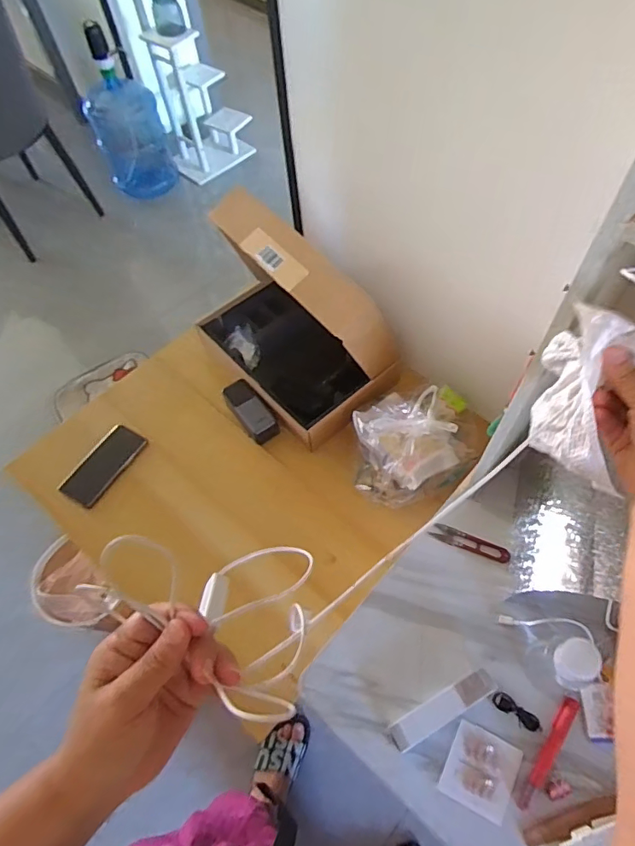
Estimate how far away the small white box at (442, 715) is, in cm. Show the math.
Endpoints: (393, 741), (490, 677)
Actual size ≈ 14.0 cm
Size in the image = √((490 − 393)² + (741 − 677)²) = 116 px
Focal length ≈ 510 px
Depth = focal length × actual size ÷ size in the image = 510 × 14.0 ÷ 116 = 61.6 cm
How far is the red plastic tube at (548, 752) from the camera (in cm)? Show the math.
Endpoints: (574, 696), (523, 809)
Actual size ≈ 14.5 cm
Size in the image = √((574 − 523)² + (809 − 696)²) = 124 px
Depth = focal length × actual size ÷ size in the image = 510 × 14.5 ÷ 124 = 59.6 cm
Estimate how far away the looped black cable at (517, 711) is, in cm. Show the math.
Endpoints: (492, 694), (540, 730)
Actual size ≈ 7.2 cm
Size in the image = √((540 − 492)² + (730 − 694)²) = 60 px
Depth = focal length × actual size ÷ size in the image = 510 × 7.2 ÷ 60 = 61.2 cm
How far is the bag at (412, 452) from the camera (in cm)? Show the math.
Endpoints: (356, 487), (466, 446)
Actual size ≈ 21.2 cm
Size in the image = √((466 − 356)² + (487 − 446)²) = 117 px
Depth = focal length × actual size ÷ size in the image = 510 × 21.2 ÷ 117 = 92.4 cm
